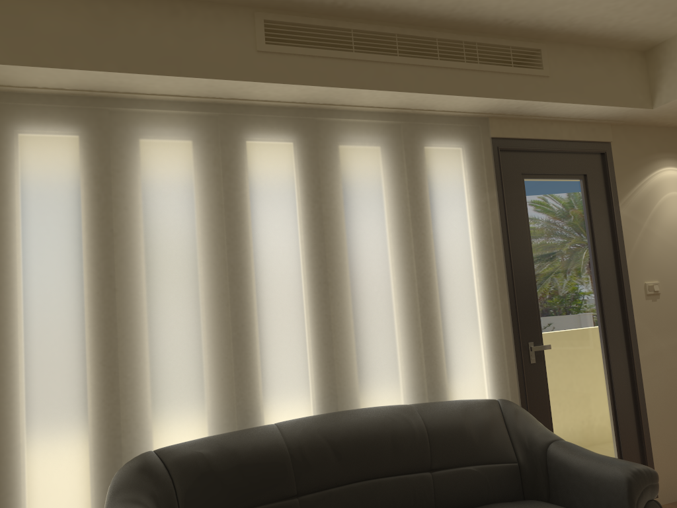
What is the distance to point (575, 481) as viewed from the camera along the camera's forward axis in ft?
9.13

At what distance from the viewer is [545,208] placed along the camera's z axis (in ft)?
12.9

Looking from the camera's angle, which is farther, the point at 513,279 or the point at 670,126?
the point at 670,126

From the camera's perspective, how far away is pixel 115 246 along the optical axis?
288 cm

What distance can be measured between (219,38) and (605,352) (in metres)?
3.11

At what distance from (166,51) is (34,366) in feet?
5.22

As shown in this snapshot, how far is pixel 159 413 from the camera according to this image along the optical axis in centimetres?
285

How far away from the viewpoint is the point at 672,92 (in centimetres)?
376

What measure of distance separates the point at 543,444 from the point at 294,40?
254 centimetres

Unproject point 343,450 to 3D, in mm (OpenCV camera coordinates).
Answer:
(23, 913, 2722)

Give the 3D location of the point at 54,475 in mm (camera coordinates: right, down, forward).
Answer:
(-1288, 1003, 2660)

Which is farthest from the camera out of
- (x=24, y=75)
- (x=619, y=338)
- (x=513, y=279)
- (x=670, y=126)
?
(x=670, y=126)

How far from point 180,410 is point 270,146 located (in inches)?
57.5

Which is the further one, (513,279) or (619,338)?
(619,338)

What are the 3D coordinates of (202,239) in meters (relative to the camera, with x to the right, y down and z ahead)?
(-0.70, -0.08, 3.03)

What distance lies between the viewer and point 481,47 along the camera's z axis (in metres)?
3.53

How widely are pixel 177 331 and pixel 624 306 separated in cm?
294

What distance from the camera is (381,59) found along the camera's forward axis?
3207 mm

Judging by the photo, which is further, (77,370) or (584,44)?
(584,44)

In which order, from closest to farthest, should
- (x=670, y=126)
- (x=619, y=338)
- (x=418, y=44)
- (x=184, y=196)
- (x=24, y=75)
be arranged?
(x=24, y=75), (x=184, y=196), (x=418, y=44), (x=619, y=338), (x=670, y=126)

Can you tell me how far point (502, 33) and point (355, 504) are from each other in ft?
9.02

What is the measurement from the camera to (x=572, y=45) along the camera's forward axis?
146 inches

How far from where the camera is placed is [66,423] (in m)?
2.70
